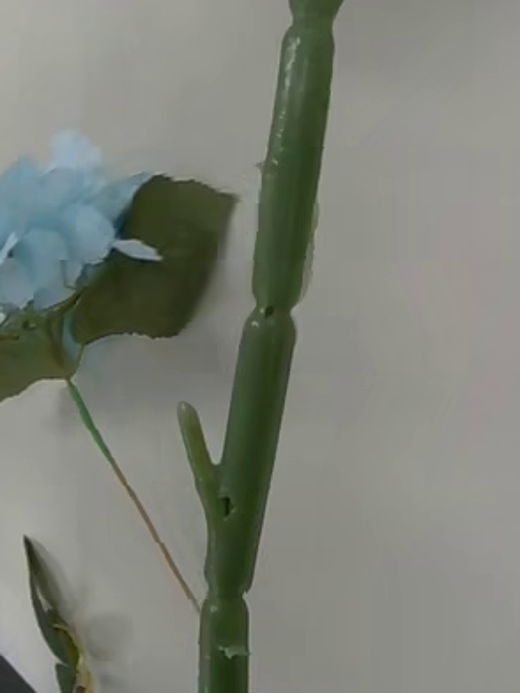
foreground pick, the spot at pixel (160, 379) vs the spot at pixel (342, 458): The spot at pixel (342, 458).
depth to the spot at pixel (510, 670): 27.5 centimetres.
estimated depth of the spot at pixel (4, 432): 53.8 centimetres.
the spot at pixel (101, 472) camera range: 45.1 centimetres.
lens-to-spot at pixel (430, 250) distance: 27.6 centimetres.
